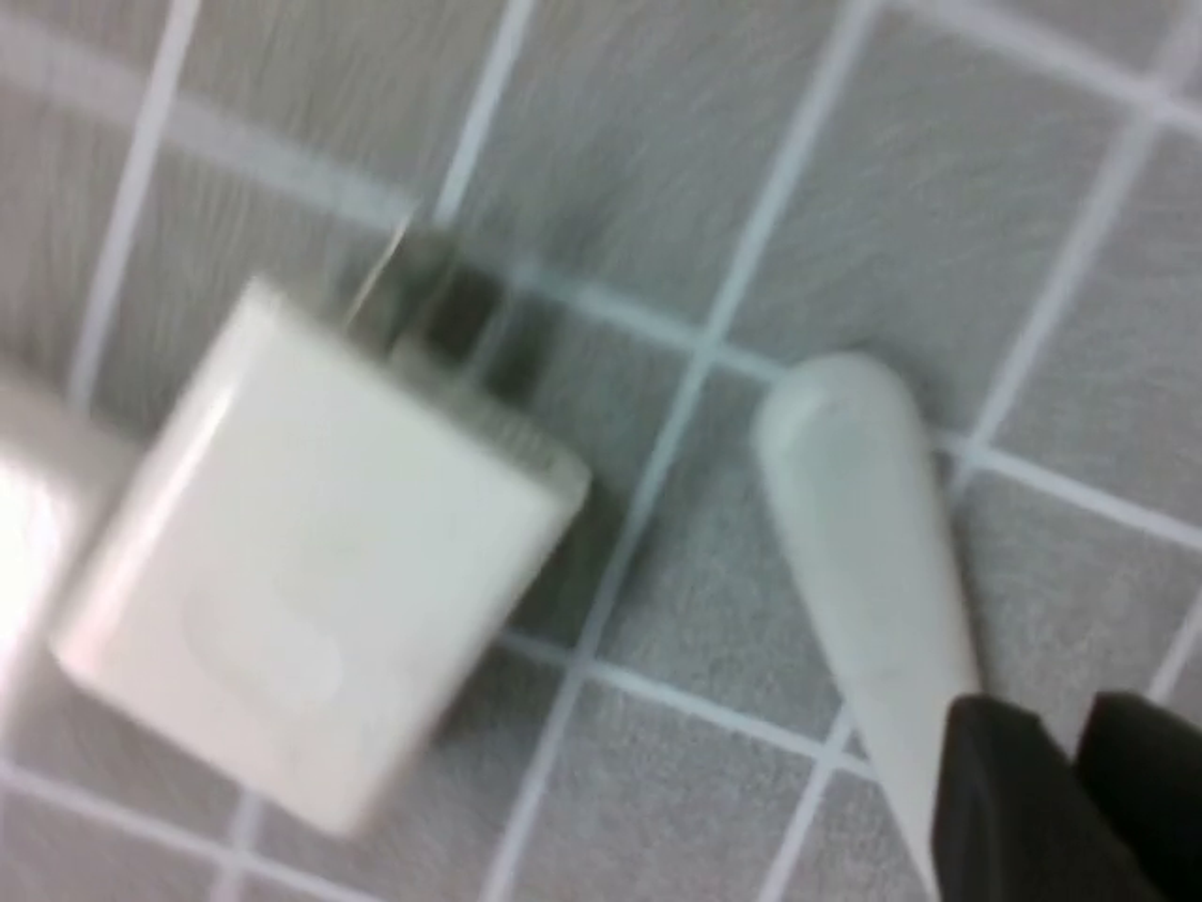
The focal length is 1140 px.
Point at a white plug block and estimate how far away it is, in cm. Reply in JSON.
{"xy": [327, 536], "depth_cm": 13.5}
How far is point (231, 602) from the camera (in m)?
0.138
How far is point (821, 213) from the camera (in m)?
0.152
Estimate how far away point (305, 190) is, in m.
0.154
